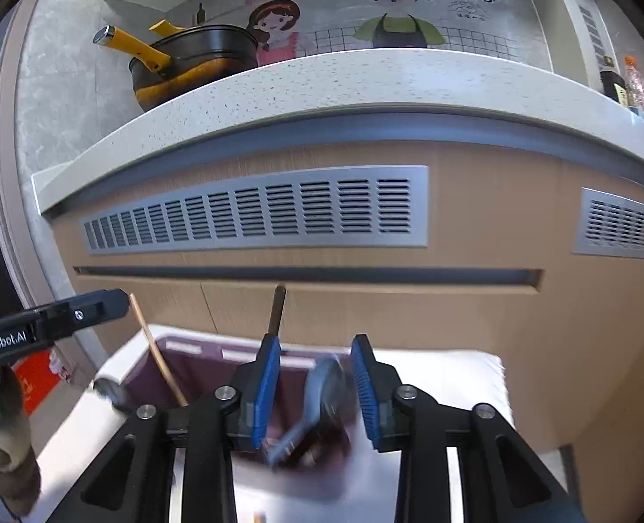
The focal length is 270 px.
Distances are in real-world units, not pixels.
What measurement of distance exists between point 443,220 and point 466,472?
223 mm

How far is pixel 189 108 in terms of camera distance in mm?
215

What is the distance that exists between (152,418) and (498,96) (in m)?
0.288

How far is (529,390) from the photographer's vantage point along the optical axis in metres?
0.297

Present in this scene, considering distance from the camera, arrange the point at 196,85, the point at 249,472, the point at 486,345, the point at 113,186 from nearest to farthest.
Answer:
1. the point at 249,472
2. the point at 486,345
3. the point at 113,186
4. the point at 196,85

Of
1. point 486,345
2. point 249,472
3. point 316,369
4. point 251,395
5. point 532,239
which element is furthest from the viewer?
point 486,345

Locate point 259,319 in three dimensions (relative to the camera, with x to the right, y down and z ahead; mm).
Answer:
(-82, 76, 342)

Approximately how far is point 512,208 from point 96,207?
1.935 feet

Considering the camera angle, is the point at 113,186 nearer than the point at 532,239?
No

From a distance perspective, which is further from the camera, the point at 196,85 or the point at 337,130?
the point at 196,85

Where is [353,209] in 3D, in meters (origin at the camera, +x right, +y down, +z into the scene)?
(0.031, -0.050, 0.253)

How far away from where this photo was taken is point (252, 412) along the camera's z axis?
71 mm

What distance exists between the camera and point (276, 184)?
0.845 ft

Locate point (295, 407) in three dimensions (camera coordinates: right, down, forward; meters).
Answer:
(-0.020, 0.114, 0.185)

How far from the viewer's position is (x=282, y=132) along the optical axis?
23.4cm

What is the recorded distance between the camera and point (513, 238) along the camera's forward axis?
0.734ft

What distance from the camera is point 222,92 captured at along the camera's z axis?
8.01 inches

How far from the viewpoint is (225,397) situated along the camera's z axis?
2.91 inches

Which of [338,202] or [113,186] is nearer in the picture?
[338,202]

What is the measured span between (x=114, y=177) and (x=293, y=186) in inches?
11.42

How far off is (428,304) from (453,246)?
0.072m

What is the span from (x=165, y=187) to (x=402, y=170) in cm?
27.6

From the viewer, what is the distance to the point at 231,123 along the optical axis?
21.6 centimetres
